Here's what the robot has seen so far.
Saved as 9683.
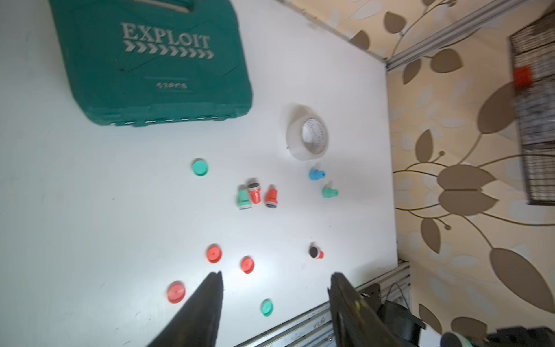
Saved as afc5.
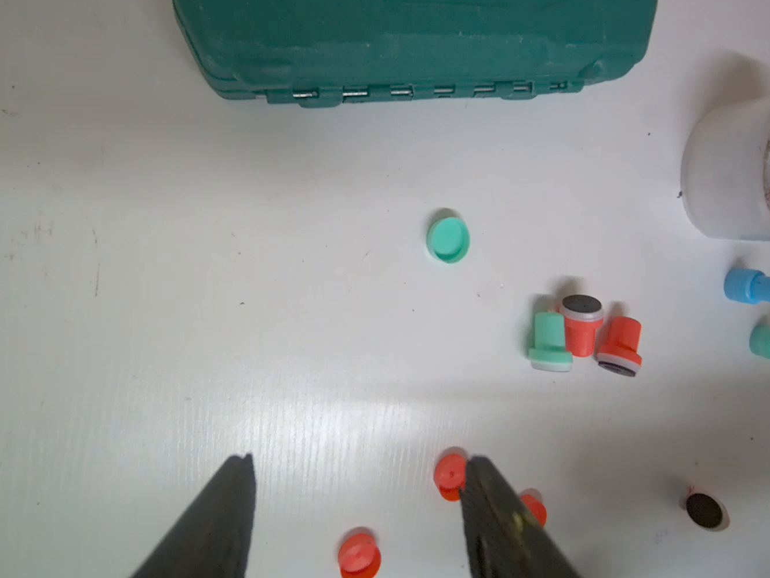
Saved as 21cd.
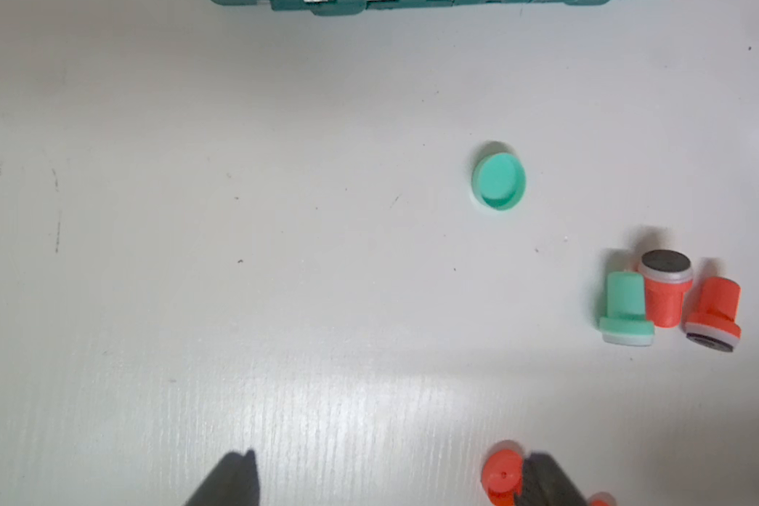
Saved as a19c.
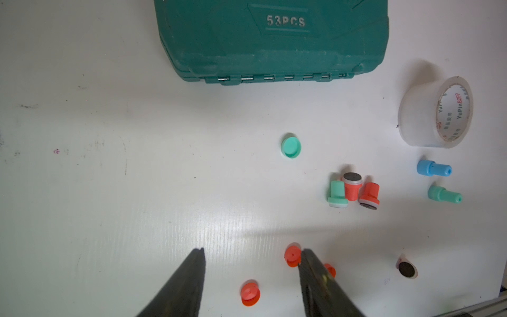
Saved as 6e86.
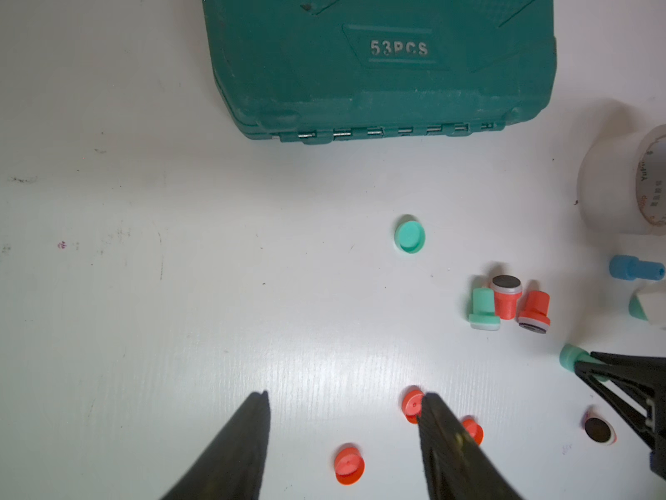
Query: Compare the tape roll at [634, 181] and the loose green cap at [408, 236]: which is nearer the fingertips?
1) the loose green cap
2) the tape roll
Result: 1)
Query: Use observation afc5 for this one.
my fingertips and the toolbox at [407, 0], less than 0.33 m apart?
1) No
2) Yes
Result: 2)
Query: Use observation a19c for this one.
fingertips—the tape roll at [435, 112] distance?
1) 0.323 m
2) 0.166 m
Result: 1)
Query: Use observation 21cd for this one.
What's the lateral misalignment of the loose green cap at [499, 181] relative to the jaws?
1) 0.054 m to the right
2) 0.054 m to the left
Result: 1)
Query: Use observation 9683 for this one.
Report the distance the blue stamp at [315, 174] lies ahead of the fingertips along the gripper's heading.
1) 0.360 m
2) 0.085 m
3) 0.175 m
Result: 1)
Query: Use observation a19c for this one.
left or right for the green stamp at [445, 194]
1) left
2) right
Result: 2)
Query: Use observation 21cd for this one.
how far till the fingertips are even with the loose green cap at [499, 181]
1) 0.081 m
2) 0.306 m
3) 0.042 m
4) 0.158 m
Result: 4)
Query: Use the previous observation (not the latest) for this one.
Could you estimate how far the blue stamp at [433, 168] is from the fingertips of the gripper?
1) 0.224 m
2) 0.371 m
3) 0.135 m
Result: 2)
